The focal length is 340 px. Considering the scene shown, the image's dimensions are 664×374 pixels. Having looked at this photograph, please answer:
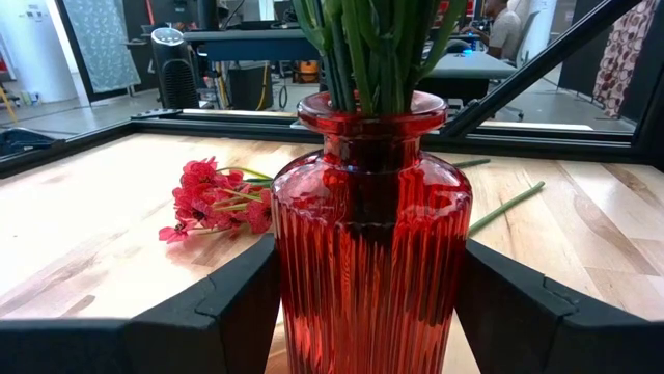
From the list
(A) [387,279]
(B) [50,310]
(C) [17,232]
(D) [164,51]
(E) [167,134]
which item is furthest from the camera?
(D) [164,51]

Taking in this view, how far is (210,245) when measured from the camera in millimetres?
255

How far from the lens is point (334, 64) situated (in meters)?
0.079

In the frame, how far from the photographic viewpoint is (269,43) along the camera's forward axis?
0.774m

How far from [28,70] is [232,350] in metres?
6.388

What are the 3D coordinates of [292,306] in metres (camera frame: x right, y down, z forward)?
(-0.012, 0.032, 0.093)

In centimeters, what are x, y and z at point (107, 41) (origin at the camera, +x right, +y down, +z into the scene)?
(-331.4, -216.9, 484.0)

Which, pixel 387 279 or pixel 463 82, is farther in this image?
pixel 463 82

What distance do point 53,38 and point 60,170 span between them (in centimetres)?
590.1

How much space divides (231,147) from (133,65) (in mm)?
5834

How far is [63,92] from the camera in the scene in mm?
4872

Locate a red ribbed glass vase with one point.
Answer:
(369, 239)

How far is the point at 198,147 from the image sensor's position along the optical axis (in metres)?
0.475

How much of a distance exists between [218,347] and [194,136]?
0.516 meters

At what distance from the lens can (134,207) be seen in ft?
1.037

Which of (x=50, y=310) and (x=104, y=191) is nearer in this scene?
(x=50, y=310)

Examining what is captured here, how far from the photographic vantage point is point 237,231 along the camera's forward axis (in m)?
0.272

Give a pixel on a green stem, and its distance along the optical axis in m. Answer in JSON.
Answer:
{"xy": [508, 204], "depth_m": 0.298}

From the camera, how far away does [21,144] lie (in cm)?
42.8
